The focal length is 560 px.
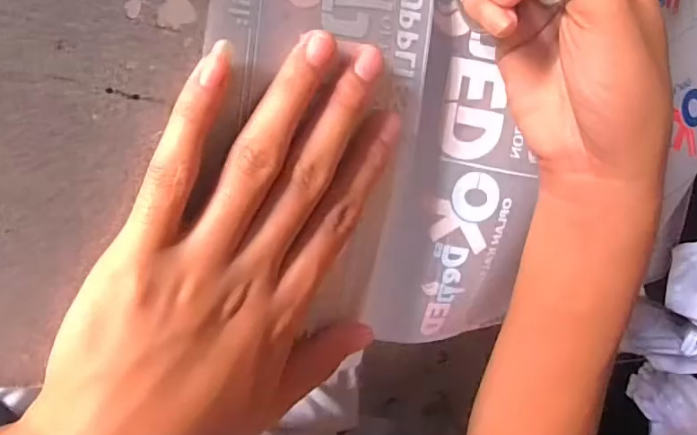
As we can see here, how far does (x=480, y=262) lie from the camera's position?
0.295m

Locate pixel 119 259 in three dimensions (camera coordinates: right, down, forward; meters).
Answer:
(-0.079, 0.015, 0.180)

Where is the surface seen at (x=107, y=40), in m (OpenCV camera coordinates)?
(-0.079, -0.060, 0.166)

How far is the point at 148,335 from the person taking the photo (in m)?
0.178

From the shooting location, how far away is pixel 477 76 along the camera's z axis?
0.266 m

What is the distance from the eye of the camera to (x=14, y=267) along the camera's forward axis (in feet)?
0.560

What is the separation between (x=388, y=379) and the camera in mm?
1435

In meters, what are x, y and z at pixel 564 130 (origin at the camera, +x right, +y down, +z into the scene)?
(0.091, -0.033, 0.215)

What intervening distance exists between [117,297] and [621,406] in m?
1.291

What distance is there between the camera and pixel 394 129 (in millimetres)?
237

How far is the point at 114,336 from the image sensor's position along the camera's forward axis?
0.575 feet

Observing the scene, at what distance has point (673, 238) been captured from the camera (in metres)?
0.520

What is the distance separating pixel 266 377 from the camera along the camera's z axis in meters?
0.211

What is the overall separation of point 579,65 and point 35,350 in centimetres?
23.2
